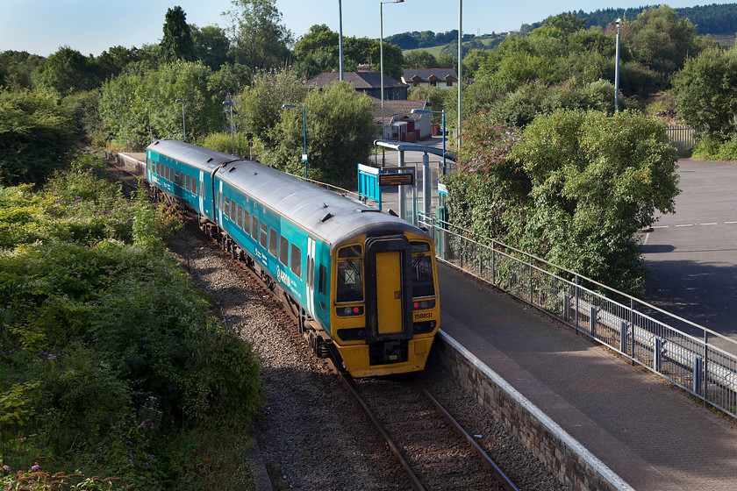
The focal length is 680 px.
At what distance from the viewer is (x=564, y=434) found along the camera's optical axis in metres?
8.52

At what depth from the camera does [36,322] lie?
32.6 feet

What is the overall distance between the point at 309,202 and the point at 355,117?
984 inches

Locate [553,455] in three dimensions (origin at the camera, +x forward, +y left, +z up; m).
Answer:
(8.73, -2.35, -2.68)

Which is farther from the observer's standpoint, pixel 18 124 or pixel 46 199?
pixel 18 124

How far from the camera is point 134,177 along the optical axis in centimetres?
4197

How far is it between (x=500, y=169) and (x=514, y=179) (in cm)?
43

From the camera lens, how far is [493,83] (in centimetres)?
5209

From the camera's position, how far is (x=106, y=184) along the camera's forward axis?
87.8 feet

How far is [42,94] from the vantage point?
3403 cm

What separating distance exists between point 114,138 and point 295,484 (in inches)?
2517

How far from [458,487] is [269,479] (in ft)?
7.89

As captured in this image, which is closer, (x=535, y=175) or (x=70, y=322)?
(x=70, y=322)

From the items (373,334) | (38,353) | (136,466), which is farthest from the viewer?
(373,334)

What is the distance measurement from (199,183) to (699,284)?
53.2 feet

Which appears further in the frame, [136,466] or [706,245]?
[706,245]

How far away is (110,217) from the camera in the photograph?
18859 millimetres

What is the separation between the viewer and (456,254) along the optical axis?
19.0m

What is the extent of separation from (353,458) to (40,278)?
5956 millimetres

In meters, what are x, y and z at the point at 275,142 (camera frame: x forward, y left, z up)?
(39.44, 5.38, 5.94)

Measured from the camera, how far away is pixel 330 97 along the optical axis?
37781 millimetres

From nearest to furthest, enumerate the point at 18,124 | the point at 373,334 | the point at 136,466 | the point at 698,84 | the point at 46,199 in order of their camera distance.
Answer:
the point at 136,466 < the point at 373,334 < the point at 46,199 < the point at 18,124 < the point at 698,84

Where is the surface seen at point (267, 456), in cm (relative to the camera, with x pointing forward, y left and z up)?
(966, 143, -298)
